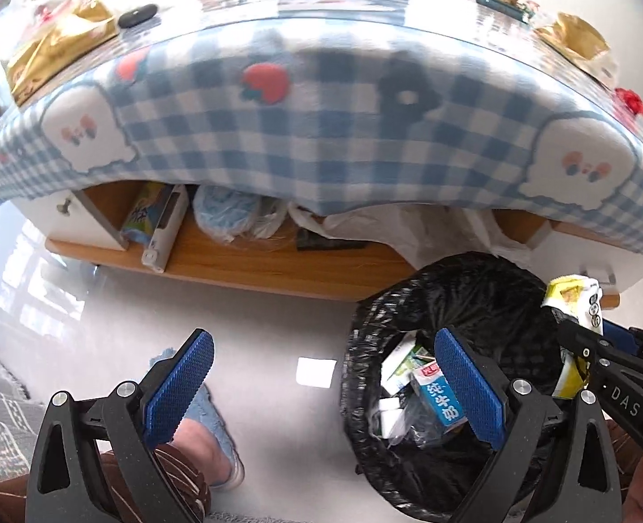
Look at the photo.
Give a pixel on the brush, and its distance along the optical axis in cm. I don't see a brush.
Find a blue checked cloth. Give the pixel, then the depth in cm. x=325, y=132, 12.2 cm
Find the depth of the spot at x=413, y=478. In cm, please. Tell me briefly. About 22.6 cm.
What depth would a depth sensor at the camera report for the wooden shelf seen at x=258, y=270? In cm, please. Tell me briefly. Somewhere near 36.5 cm.
Tell me the distance from the viewpoint to the spot at x=311, y=395. In cm, please. Answer in a sentence. The camera is 42.8 cm from the spot at x=311, y=395.
